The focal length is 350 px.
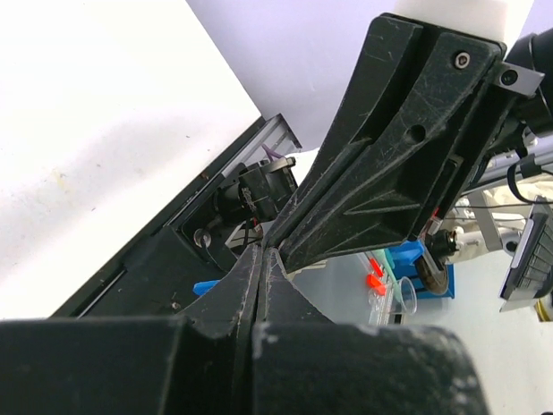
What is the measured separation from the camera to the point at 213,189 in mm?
567

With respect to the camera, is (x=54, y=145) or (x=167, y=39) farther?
(x=167, y=39)

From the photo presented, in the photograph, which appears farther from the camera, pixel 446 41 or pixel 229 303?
pixel 446 41

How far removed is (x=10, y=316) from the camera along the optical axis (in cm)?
32.7

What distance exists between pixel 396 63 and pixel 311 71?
1.919 ft

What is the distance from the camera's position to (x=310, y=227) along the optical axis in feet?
0.487

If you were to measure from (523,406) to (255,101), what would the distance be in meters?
2.138

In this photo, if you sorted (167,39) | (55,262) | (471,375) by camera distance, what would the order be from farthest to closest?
1. (167,39)
2. (55,262)
3. (471,375)

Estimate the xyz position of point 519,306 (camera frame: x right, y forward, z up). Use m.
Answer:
(0.470, 0.671, -0.191)

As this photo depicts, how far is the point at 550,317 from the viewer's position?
6.912ft

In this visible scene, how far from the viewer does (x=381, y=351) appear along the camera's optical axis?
0.031m

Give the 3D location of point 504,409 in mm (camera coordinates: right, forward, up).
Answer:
(1229, 1861, -1089)

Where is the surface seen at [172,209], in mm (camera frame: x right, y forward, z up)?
(-150, 504, -3)

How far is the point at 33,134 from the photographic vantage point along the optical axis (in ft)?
1.271

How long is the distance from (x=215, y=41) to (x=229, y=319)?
74.9cm

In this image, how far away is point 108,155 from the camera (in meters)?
0.450

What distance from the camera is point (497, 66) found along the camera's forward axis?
143 millimetres

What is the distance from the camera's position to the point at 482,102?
157 mm

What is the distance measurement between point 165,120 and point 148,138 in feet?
0.160

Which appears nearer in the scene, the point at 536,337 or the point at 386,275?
the point at 386,275

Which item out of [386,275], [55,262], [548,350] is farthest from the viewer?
[548,350]

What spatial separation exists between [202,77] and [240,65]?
0.137 m

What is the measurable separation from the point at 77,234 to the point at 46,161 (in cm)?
8.8
